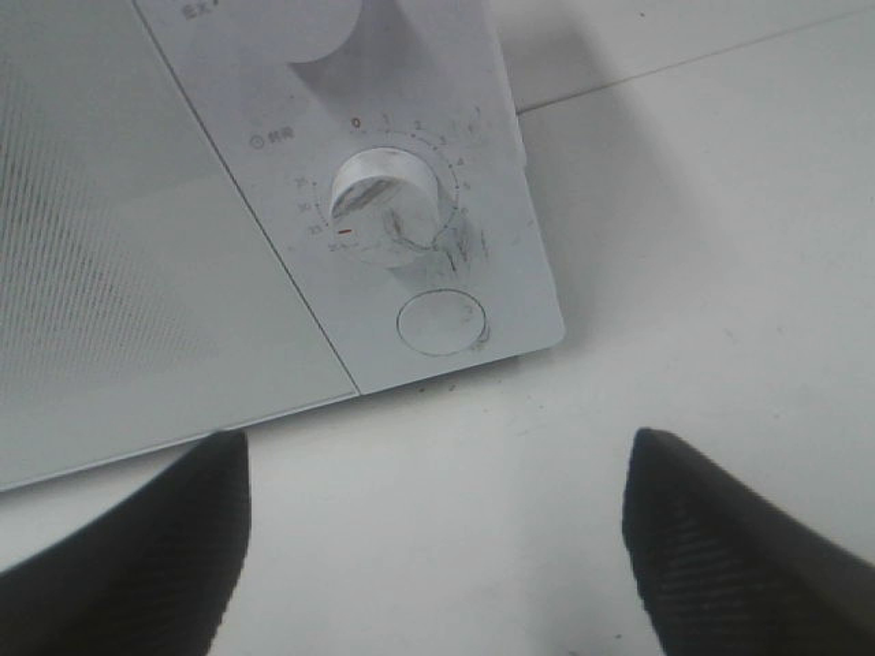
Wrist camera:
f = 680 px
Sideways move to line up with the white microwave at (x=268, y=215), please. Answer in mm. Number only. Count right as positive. -56
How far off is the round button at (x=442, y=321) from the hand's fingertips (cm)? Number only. 15.2
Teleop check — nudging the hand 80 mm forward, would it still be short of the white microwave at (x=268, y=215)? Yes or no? Yes.
